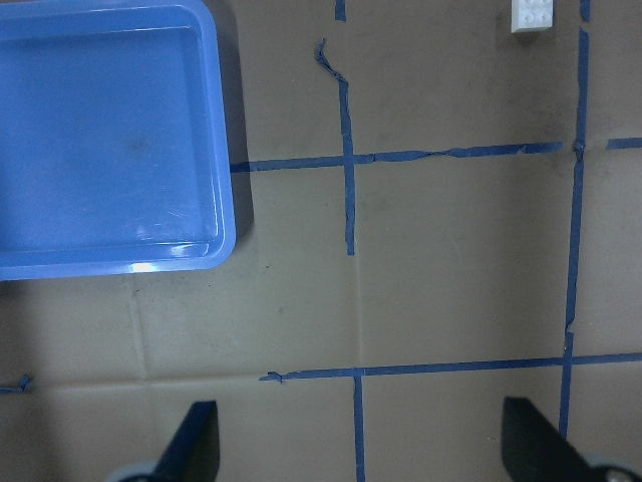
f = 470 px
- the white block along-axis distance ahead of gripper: 0.298 m
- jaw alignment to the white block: right: 0.180 m, up: 0.236 m
